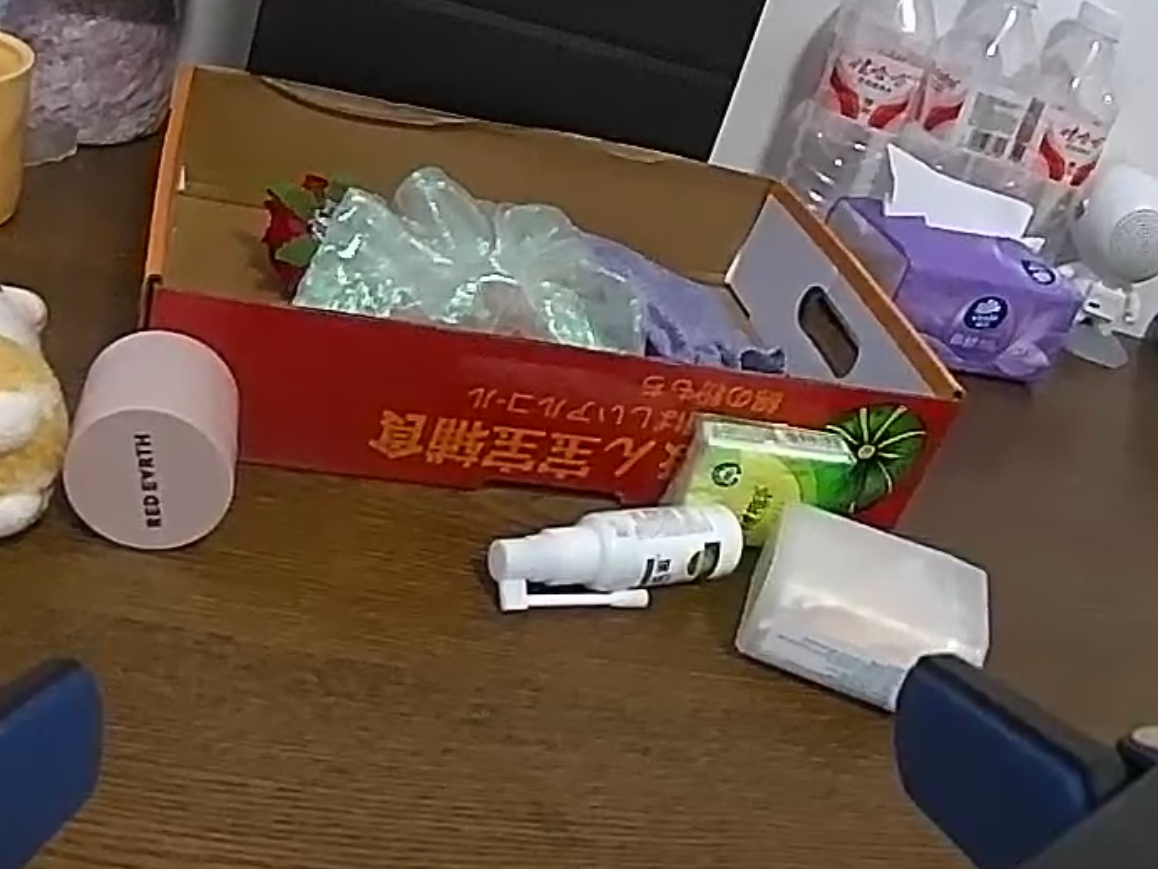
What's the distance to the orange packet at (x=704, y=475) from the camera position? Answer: I can't find the orange packet in this picture.
Give a pixel on a white spray bottle, and its distance along the optical axis in millimetres. Answer: (x=625, y=553), 428 millimeters
Can the camera see the red cardboard box right now? Yes or no? Answer: Yes.
How much distance separates the camera from the green packet at (x=758, y=469)? Answer: Roughly 463 millimeters.
